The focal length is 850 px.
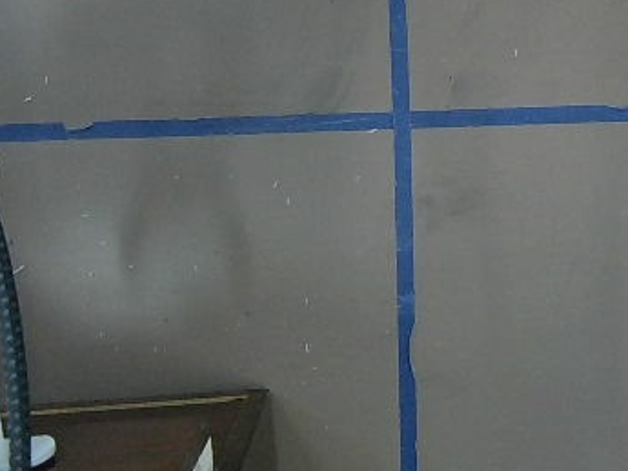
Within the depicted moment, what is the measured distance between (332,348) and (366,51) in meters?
0.172

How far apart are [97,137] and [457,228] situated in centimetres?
21.0

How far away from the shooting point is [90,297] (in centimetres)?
49.9

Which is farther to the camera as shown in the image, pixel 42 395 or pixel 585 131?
pixel 42 395

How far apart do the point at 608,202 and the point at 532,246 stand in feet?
0.166

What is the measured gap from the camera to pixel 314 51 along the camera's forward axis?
474mm

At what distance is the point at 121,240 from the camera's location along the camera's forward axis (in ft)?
1.621

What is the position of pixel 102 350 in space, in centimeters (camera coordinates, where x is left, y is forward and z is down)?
(12.2, 50.3, 6.6)

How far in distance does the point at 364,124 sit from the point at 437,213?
66mm

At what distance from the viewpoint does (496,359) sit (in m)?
0.491

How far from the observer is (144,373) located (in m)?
0.504

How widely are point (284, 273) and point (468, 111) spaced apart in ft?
0.460

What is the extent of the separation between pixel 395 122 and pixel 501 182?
70mm

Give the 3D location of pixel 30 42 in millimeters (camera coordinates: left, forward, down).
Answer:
(156, 482, -107)

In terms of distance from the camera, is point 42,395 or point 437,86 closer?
point 437,86

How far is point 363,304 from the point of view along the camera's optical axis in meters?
0.491

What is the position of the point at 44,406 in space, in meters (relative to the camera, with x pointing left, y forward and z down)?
(0.154, 0.503, 0.098)

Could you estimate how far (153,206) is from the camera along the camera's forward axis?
490 millimetres

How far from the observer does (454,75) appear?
1.545ft

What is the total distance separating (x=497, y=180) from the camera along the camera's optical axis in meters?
0.477
